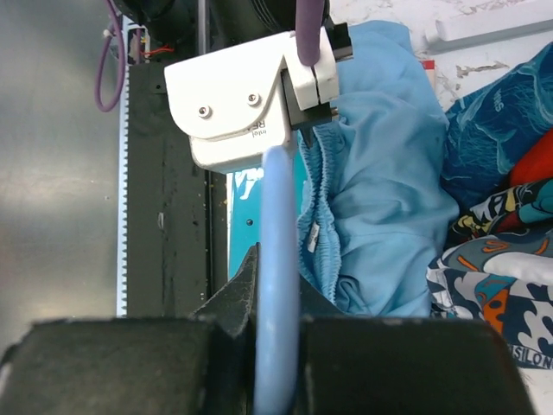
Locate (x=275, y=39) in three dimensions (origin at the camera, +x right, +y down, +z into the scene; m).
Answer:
(0.000, -0.063, 0.124)

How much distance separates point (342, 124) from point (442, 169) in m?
0.116

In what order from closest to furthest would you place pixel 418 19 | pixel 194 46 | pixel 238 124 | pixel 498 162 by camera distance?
pixel 238 124
pixel 498 162
pixel 418 19
pixel 194 46

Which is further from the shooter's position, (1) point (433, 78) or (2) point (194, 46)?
(2) point (194, 46)

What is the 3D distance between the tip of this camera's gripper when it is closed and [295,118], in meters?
0.060

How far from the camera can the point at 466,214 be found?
326 mm

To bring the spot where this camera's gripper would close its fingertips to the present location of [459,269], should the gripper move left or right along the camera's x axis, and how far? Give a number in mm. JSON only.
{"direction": "right", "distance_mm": 130}

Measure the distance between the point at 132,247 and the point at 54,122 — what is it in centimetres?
23.1

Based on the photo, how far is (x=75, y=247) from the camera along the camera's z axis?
0.476 meters

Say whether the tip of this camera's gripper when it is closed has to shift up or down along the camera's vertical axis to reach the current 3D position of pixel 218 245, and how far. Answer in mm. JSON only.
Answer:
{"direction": "down", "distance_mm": 29}

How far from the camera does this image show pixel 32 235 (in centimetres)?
48.6

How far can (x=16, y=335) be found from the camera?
46.5cm

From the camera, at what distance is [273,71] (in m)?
0.124

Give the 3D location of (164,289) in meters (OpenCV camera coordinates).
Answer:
(-0.147, 0.108, 0.450)

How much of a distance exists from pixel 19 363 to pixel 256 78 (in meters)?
0.114

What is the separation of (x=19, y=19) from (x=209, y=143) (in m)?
0.573

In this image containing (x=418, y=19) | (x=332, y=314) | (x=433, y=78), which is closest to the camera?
(x=332, y=314)

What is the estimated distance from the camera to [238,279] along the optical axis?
0.344 feet

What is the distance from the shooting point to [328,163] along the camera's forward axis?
0.350 meters

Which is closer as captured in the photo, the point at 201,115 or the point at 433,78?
the point at 201,115

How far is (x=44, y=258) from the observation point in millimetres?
481

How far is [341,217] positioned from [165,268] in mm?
247

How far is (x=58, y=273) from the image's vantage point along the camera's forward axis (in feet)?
1.561

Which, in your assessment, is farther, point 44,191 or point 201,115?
point 44,191

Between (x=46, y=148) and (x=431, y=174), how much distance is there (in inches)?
20.78

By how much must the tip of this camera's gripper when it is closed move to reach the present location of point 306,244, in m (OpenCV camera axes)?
(0.036, 0.018, 0.222)

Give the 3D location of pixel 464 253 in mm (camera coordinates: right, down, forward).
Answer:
(129, 31, 228)
